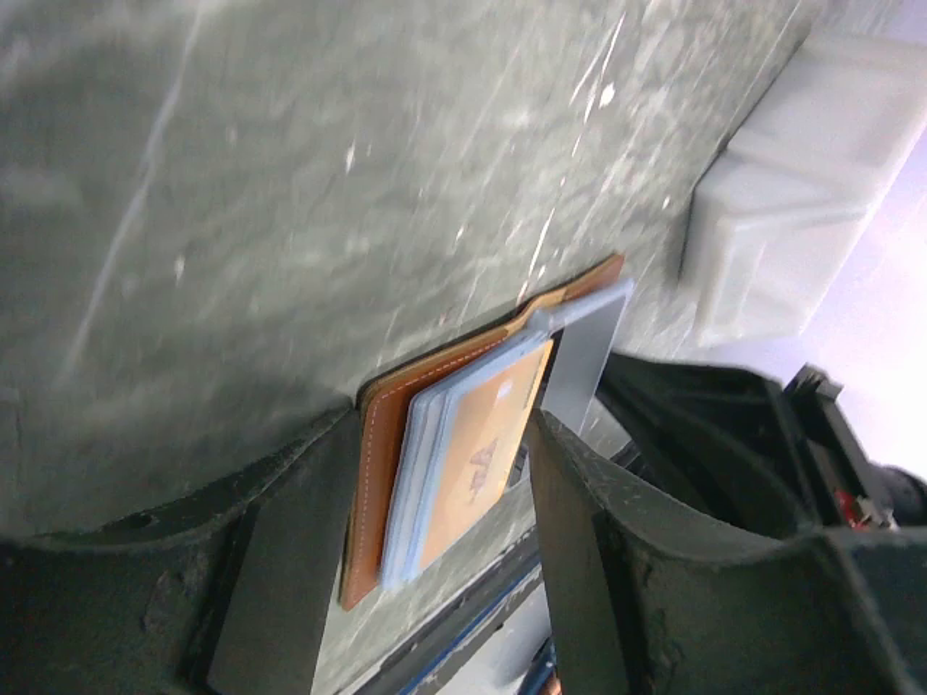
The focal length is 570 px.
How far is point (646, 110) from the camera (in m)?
0.206
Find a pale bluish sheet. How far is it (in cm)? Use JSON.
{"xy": [585, 348], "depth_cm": 24.1}
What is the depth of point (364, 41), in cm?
9.9
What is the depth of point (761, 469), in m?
0.214
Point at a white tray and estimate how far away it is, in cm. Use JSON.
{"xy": [811, 174], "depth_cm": 27.7}
